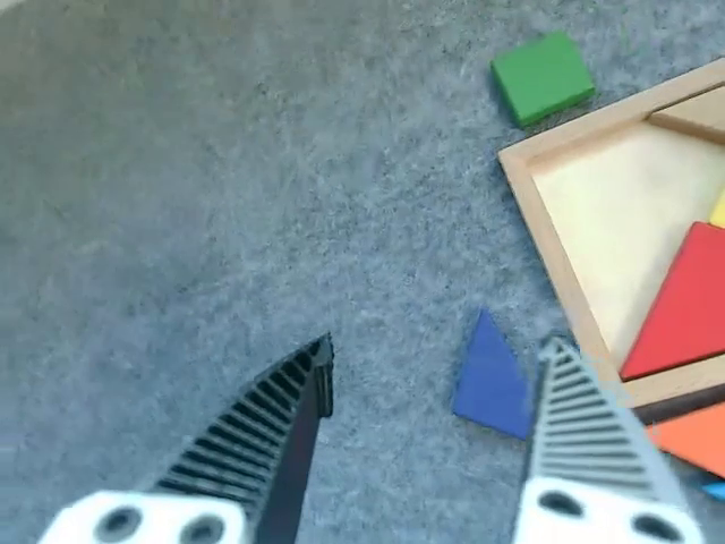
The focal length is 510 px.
I'd like the distance from the camera to the dark blue triangle at (x=493, y=380). I need it in centimeters. Format: JSON
=> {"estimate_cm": 21.0}
Am I right that the surface at (x=696, y=249) is closer to the camera than the surface at (x=325, y=68), or not? Format: JSON
=> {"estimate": true}
Tell me the distance from the camera to the surface at (x=685, y=211). I need it in centimeters. Format: JSON
=> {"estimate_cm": 20.5}
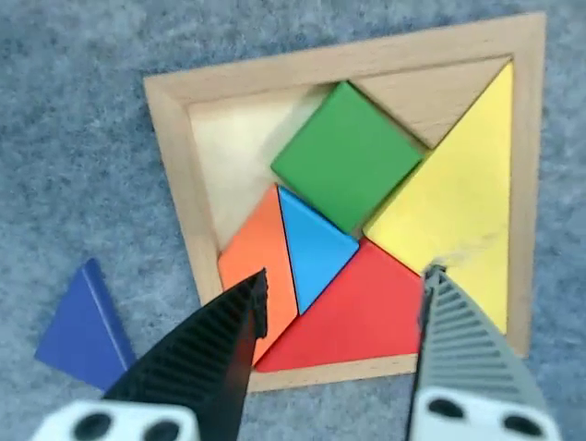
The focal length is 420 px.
I'd like the distance from the camera to the light blue triangle at (x=311, y=244). I need it in centimeters. Format: JSON
=> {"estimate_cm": 14.3}
Tell me the distance from the camera to the green square at (x=346, y=155). I need it in centimeters. Format: JSON
=> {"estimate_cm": 13.1}
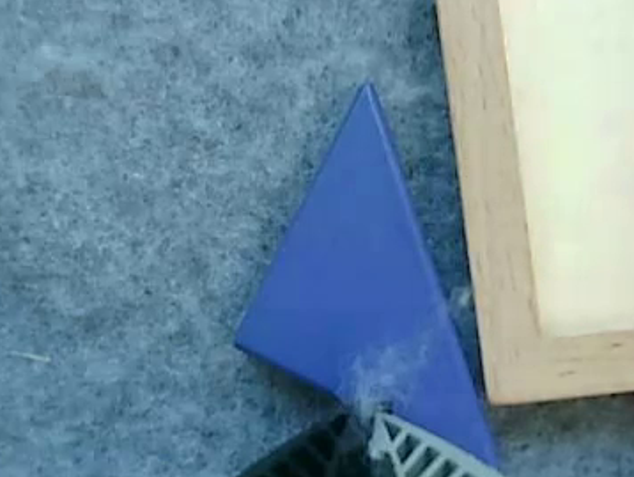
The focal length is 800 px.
I'd like the distance from the camera to the surface at (x=558, y=226). I need it in centimeters. Format: JSON
=> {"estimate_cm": 12.2}
Tell me the distance from the camera to the square wooden tray at (x=466, y=149). I need it in centimeters. Format: JSON
=> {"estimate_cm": 12.6}
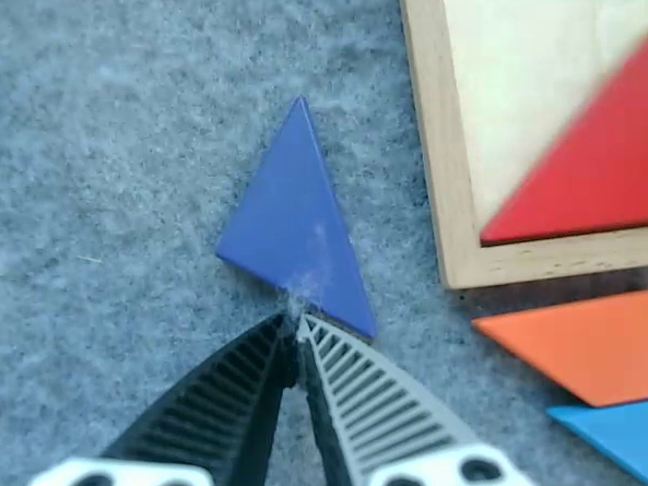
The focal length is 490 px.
I'd like the distance from the camera to the surface at (x=151, y=295). I need it in centimeters. Format: JSON
=> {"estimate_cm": 13.1}
Tell me the distance from the camera to the dark blue triangle at (x=295, y=227). I need it in centimeters. Format: JSON
=> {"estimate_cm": 12.2}
